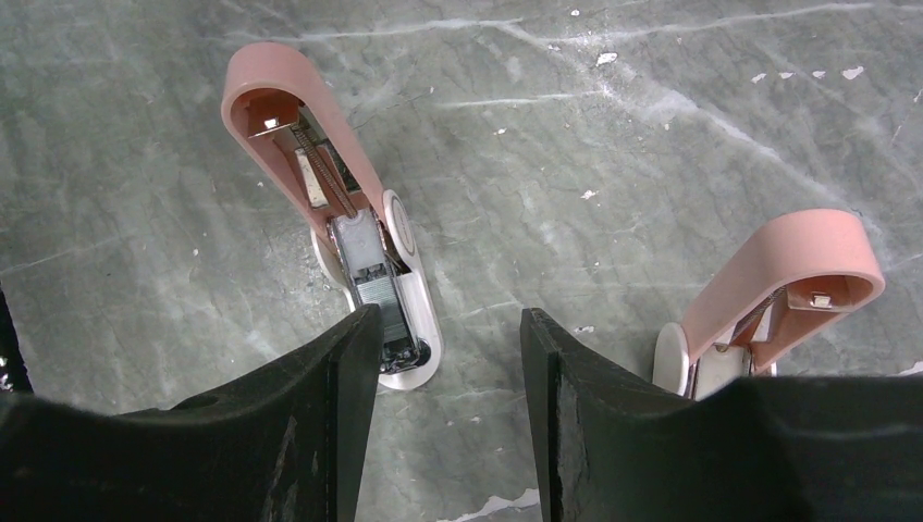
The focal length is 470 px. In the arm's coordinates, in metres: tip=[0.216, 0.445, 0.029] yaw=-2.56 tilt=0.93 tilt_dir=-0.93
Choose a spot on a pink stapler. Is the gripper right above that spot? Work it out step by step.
Pink stapler: pixel (799, 277)
Spot straight below the gripper: (458, 314)
Gap right in the image ≈ 0.076 m
Gap up in the image ≈ 0.011 m
Image right, in the arm's axes = (cos(yaw), sin(yaw)) = (cos(-2.56), sin(-2.56)) = (-0.836, -0.549)
Image up, in the arm's axes = (-sin(yaw), cos(yaw)) = (0.549, -0.836)
Move = gap right × image right + gap up × image up = 0.076 × (-0.836, -0.549) + 0.011 × (0.549, -0.836) = (-0.057, -0.051) m
New position = tip + move = (0.216, 0.445) + (-0.057, -0.051) = (0.159, 0.394) m
Length of the move = √((-0.057)² + (-0.051)²) = 0.076 m
Lined up (within 0.02 m)? 0.076 ≥ 0.02, so no
